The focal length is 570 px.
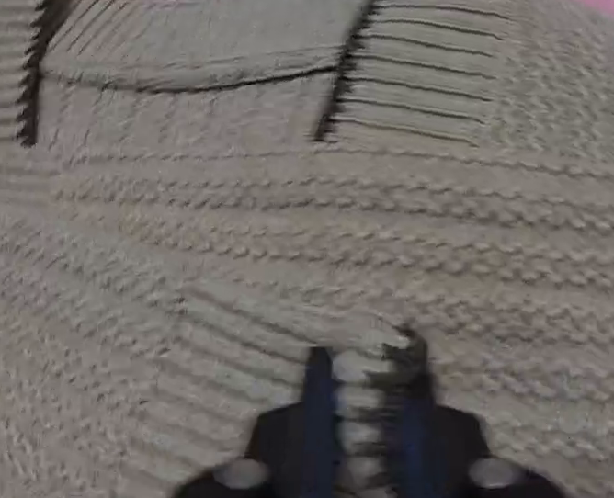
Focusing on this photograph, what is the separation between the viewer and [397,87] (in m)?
0.160

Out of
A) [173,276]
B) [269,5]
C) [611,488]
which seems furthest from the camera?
[269,5]

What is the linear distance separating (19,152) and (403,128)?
146 mm

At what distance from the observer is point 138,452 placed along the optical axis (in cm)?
12.8

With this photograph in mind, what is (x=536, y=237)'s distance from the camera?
12.1cm

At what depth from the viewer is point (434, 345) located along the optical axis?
12.0 centimetres

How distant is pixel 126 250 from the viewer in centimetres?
15.6

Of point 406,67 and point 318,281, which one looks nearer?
point 318,281

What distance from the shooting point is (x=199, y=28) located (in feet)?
0.648

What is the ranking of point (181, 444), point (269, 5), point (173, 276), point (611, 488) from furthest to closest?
point (269, 5)
point (173, 276)
point (181, 444)
point (611, 488)

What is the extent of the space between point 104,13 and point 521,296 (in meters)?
0.204

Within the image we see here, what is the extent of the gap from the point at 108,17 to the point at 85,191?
0.090 m

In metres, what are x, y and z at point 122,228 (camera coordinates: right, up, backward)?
(-0.055, 0.006, -0.162)

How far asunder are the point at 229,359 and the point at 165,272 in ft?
0.107

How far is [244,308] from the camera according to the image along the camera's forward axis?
0.443 ft

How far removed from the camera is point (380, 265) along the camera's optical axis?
0.131 meters

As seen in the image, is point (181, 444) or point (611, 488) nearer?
point (611, 488)

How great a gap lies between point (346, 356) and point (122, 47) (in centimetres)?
15.7

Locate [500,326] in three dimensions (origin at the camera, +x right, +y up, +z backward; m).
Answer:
(0.042, -0.017, -0.117)

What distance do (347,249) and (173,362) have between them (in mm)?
52

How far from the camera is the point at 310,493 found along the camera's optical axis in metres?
0.081

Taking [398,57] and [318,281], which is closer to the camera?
[318,281]

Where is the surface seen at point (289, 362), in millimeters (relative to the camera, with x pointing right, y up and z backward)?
(-4, -25, -125)
